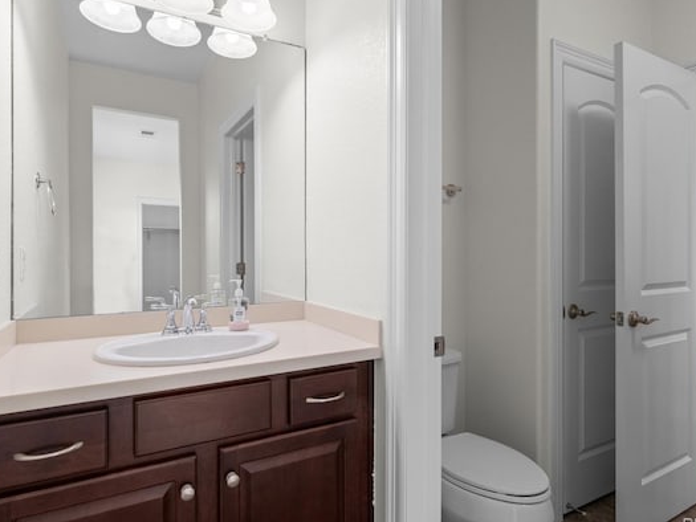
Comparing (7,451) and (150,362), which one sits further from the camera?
(150,362)

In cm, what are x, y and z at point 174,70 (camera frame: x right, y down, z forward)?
(-64, -70, 165)

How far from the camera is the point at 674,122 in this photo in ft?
6.32

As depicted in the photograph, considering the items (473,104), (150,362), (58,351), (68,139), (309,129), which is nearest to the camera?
(150,362)

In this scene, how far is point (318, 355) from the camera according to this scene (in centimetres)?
123

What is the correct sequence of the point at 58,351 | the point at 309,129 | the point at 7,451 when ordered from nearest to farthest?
the point at 7,451 < the point at 58,351 < the point at 309,129

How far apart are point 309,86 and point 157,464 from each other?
1.41 meters

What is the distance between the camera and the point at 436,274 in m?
1.28

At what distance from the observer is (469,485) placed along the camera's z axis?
1.53 metres

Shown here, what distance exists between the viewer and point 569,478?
2.02 metres

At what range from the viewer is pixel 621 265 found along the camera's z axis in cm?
176

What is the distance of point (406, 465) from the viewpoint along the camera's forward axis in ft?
4.17

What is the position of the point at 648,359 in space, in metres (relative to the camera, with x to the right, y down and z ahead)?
(1.21, 0.40, 1.84)

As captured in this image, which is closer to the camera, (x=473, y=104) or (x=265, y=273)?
(x=265, y=273)

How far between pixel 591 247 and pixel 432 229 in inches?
49.0

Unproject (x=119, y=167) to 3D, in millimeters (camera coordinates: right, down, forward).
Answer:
(-808, -332, 1593)

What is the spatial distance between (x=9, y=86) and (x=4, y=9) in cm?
21

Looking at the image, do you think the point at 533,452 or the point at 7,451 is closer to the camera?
the point at 7,451

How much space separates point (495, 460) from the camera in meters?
1.67

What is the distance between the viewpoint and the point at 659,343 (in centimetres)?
189

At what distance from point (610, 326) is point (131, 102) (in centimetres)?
230

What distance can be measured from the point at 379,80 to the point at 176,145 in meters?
0.84

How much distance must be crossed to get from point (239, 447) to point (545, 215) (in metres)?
1.53
